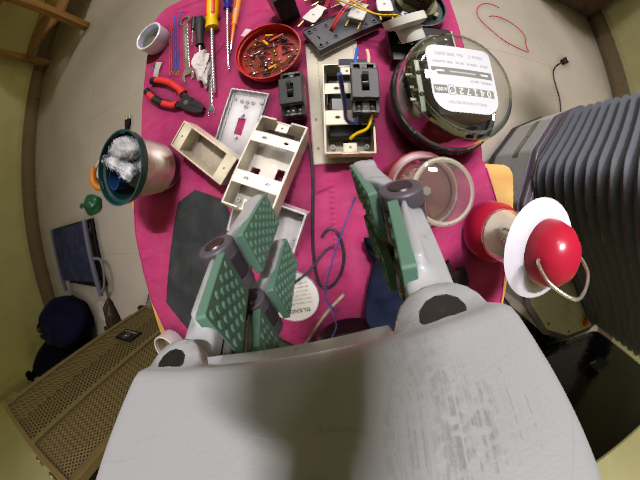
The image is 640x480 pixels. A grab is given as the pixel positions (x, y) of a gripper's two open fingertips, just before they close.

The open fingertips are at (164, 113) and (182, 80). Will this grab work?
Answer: Yes

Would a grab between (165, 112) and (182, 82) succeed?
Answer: Yes

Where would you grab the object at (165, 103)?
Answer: [[168, 115], [187, 81]]

